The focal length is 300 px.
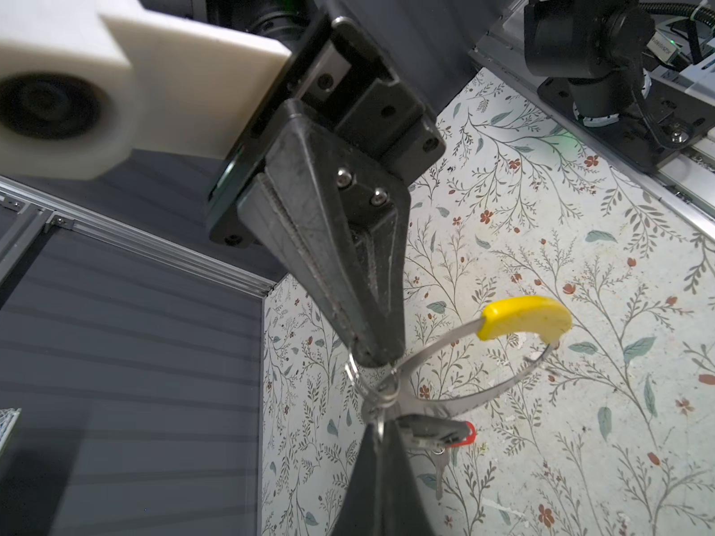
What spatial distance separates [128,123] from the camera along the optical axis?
0.079 m

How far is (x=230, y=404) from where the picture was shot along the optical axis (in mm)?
660

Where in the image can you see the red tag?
[467, 433]

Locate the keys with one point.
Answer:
(429, 427)

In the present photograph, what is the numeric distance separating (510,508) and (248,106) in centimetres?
36.7

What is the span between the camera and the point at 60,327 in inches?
21.54

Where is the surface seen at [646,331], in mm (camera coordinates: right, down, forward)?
(255, 52, 245)

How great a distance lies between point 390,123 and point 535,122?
1.260 feet

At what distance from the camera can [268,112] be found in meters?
0.121

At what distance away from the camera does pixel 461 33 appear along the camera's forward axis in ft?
1.762

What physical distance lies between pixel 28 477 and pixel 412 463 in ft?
1.660

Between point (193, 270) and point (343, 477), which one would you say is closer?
point (343, 477)

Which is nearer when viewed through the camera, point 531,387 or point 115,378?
point 531,387

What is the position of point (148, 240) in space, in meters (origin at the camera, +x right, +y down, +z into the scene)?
(-0.466, -0.057, 0.715)

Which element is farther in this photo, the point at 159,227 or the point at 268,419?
the point at 159,227

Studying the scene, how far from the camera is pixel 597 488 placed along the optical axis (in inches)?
9.30

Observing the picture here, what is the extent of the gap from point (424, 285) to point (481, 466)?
0.727ft

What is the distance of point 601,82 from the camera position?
28.2cm

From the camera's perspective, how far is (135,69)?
8.4 cm
